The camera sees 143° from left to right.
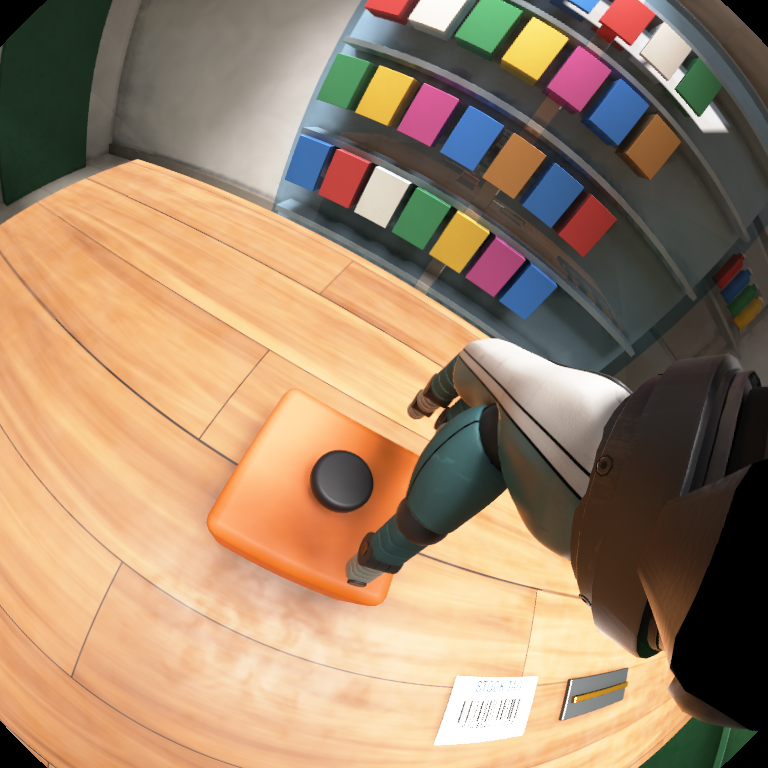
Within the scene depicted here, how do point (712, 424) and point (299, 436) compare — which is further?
point (299, 436)

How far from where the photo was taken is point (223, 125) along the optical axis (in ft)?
5.059

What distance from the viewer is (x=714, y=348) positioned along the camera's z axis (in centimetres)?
144.5

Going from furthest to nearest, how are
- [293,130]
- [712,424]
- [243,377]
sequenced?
[293,130] → [243,377] → [712,424]

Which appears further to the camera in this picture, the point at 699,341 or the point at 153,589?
the point at 699,341

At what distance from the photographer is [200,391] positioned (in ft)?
0.923

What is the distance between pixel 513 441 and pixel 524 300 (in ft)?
4.274

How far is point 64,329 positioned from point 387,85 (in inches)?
46.78

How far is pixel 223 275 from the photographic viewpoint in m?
0.383

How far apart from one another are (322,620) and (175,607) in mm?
128

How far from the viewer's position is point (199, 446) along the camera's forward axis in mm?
251

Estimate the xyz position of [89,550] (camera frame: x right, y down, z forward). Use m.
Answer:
(-0.249, 0.141, 0.146)

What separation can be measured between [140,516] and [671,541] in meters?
0.308

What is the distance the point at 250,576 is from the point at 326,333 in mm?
306

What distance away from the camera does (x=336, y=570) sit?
0.550 ft

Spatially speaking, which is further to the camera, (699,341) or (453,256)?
(699,341)

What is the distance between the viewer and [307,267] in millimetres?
472

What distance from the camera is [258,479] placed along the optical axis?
0.180 m

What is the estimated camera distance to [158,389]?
0.258m

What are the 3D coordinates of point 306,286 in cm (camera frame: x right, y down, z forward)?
(-11.8, -14.9, 44.4)

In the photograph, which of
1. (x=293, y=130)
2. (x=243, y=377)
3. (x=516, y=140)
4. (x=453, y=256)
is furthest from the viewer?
(x=293, y=130)

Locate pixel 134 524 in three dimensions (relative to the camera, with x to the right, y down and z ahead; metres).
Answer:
(-0.213, 0.120, 0.182)

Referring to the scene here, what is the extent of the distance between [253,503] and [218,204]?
585mm
